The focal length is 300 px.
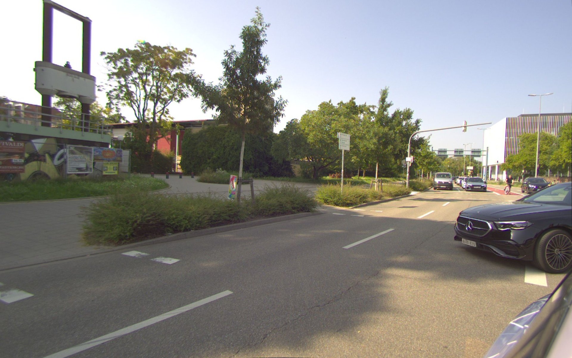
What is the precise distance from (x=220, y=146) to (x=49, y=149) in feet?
69.9

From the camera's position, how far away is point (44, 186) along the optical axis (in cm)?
1139

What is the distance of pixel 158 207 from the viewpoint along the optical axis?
21.5 feet

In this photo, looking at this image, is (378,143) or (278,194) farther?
(378,143)

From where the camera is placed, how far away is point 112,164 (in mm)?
15174

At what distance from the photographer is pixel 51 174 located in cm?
1348

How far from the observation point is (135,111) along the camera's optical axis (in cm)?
3965

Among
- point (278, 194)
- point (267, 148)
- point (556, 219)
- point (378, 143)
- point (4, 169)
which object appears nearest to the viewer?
point (556, 219)

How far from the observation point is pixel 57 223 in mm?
7166

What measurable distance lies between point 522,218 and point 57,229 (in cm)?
914

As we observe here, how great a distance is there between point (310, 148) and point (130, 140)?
24747 millimetres

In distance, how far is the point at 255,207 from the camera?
8533 mm

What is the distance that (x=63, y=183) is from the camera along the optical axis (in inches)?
490

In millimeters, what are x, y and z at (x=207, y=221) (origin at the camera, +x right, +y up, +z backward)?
(-1930, -1152, -7666)

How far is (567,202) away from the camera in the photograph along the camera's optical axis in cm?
517

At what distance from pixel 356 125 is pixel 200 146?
59.7ft

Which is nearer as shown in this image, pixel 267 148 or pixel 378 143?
pixel 378 143

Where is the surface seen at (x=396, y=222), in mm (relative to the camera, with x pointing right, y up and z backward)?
(3616, -1419, -9306)

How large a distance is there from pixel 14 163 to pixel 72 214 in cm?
607

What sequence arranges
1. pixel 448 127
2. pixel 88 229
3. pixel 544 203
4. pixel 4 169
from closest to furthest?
pixel 544 203, pixel 88 229, pixel 4 169, pixel 448 127

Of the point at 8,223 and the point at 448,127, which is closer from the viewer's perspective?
the point at 8,223

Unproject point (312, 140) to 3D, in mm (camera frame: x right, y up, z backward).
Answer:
(2690, 2975, -26013)

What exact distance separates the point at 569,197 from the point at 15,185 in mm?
16746
